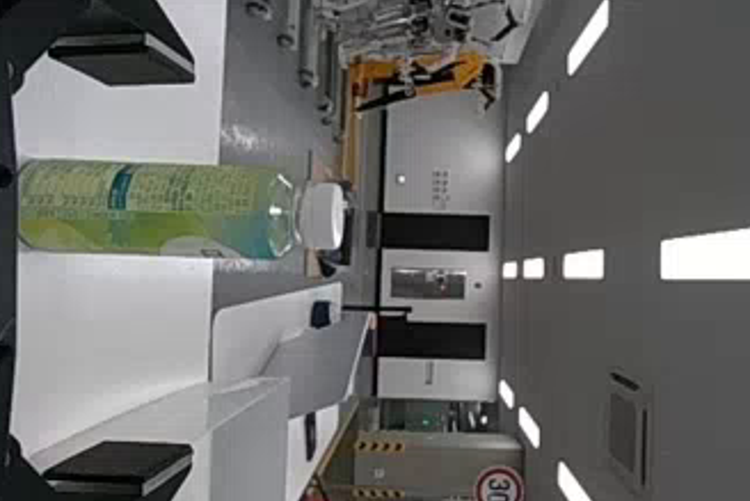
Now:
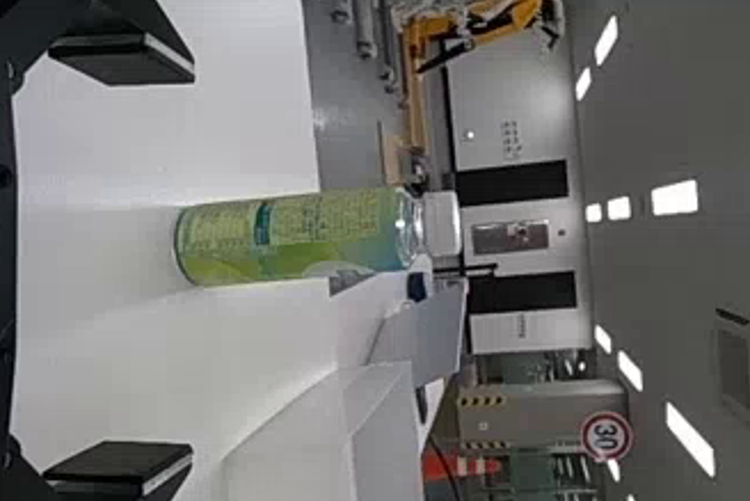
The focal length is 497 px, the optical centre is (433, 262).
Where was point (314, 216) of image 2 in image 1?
[181, 186]
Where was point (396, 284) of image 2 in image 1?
[297, 309]
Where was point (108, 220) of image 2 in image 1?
out of view
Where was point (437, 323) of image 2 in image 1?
[334, 351]
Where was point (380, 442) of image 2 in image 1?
[244, 465]
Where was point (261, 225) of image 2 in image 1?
[119, 187]
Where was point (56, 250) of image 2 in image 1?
out of view
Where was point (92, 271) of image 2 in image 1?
out of view
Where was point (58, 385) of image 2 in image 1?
out of view
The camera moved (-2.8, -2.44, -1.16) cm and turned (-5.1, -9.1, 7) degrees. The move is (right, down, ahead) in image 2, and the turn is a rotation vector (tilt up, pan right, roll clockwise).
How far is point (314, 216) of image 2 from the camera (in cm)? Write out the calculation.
Match in image 1: (181, 186)
Lens distortion: small
Without the rotation = (181, 186) rotated by (5.1, 9.1, -7) degrees = (261, 172)
Shift in x = 261 - 314 = -53 px
Pixels from centre = 261 - 433 = -172 px
Depth = (focal length * move right - pixels from centre * move ahead) / shift = (497 * (-2.8) - (-172) * (-1.16)) / (-53) = (-1391.6 - 199.52) / (-53) = -1591.12 / (-53) = 30.0 cm
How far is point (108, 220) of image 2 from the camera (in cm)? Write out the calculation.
Match in image 1: out of view, so can't triangulate
Depth ≈ 26.0 cm
